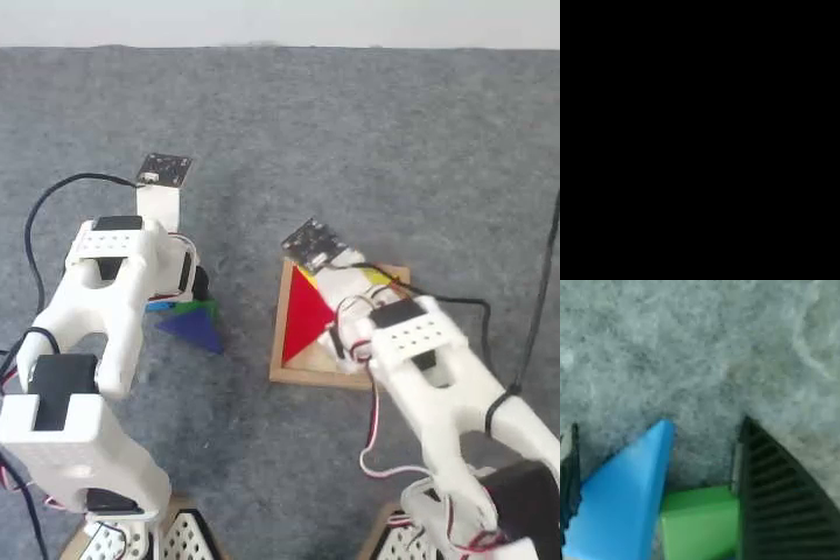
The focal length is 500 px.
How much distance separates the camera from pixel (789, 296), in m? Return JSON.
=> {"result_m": 0.108}
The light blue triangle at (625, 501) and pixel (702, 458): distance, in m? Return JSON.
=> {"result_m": 0.021}
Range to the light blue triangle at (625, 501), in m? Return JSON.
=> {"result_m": 0.116}
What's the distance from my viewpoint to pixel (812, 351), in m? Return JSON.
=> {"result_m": 0.114}
